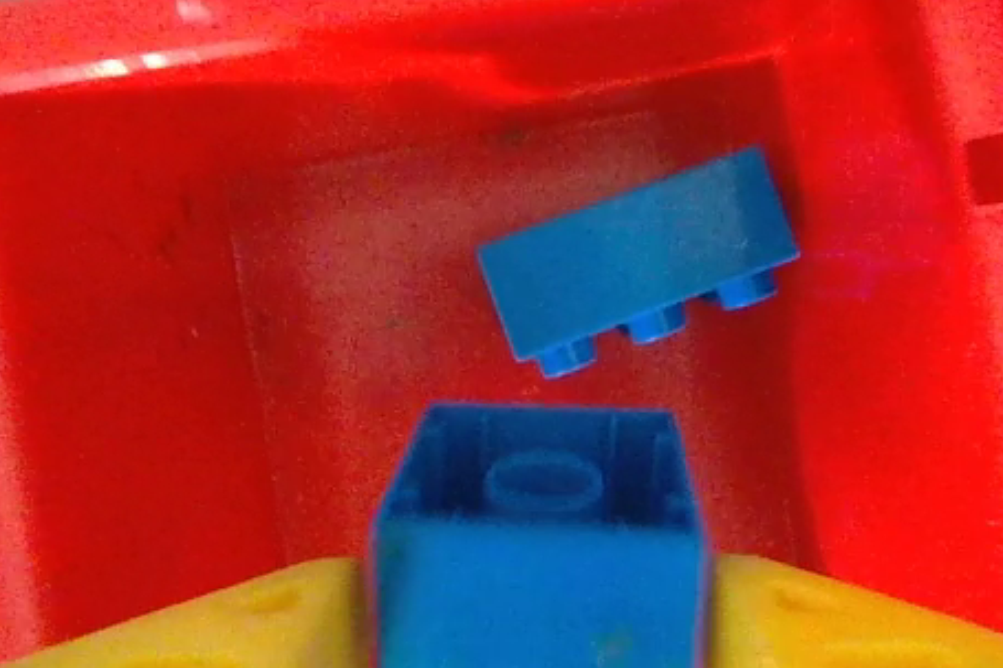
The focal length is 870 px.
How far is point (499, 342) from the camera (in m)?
0.163
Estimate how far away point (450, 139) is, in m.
0.161
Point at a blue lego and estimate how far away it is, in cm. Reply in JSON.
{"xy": [545, 613], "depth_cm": 8.0}
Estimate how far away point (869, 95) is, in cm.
10.5
